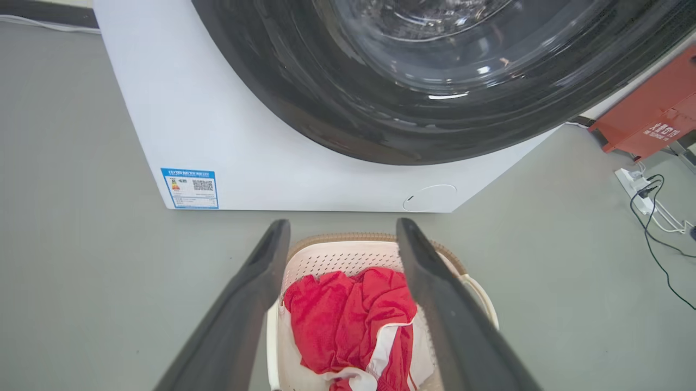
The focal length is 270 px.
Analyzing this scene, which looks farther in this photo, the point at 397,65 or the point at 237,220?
the point at 237,220

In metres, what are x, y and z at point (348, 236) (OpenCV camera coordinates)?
(0.005, 0.072, 0.394)

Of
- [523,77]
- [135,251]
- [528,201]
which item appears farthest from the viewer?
[528,201]

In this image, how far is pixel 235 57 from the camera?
224mm

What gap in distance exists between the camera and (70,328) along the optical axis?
1.163 ft

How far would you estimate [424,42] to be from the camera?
0.288 metres

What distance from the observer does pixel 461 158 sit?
36.9 centimetres

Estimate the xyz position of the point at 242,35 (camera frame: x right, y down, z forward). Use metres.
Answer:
(-0.085, -0.127, 0.212)

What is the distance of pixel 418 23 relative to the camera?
27.5cm

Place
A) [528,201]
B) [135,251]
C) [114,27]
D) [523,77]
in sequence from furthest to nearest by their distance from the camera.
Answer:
[528,201]
[135,251]
[523,77]
[114,27]

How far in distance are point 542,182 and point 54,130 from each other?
1241mm

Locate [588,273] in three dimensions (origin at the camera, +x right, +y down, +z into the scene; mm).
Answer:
(635, 222, 655)

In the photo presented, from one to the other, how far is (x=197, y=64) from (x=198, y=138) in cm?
11.0

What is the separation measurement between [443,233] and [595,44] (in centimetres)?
43.6

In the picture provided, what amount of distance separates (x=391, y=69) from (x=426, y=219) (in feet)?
1.351

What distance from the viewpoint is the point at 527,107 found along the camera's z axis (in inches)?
12.35

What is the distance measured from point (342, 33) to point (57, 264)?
548 mm

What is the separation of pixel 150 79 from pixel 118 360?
0.385 m

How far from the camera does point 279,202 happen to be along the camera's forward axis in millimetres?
508

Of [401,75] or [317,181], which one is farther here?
[317,181]

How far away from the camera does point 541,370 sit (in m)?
0.500

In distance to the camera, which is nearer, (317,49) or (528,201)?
(317,49)

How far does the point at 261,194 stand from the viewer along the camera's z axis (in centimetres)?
47.3
